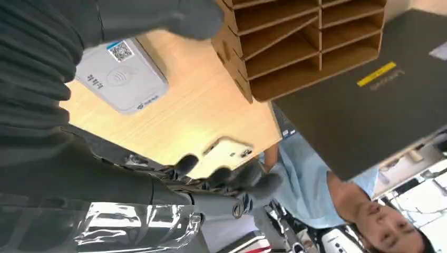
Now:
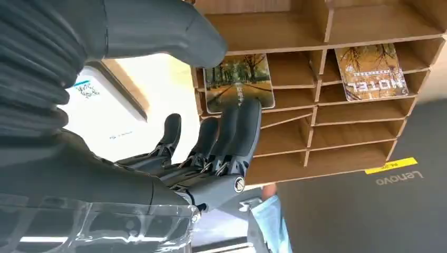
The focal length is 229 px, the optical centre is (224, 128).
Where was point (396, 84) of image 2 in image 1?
out of view
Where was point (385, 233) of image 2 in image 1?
[391, 119]
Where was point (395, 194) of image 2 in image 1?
[388, 91]
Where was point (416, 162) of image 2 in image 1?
[395, 65]
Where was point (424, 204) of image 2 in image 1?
[411, 90]
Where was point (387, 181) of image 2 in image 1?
[377, 84]
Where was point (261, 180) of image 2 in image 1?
[288, 93]
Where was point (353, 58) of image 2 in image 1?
out of view
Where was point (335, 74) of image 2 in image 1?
out of view
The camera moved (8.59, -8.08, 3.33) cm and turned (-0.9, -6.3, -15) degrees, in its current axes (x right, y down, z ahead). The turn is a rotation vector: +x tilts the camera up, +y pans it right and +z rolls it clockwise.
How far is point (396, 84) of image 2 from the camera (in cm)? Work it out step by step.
In image 1: out of view, so can't triangulate
Estimated depth ≈ 20.9 cm
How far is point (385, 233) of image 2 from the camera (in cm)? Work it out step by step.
In image 1: (391, 119)
Lens distortion: small
With the camera's turn undone = (391, 119) rotated by (0.9, 6.3, 15) degrees = (429, 165)
Parallax in y = 165 - 233 = -68 px
Pixels from centre = 165 - 128 = 37 px
Depth = (focal length × move down - pixels from centre × move ahead) / parallax = (229 × (-8.08) - 37 × 3.33) / (-68) = (-1850.32 - 123.21) / (-68) = -1973.53 / (-68) = 29.0 cm
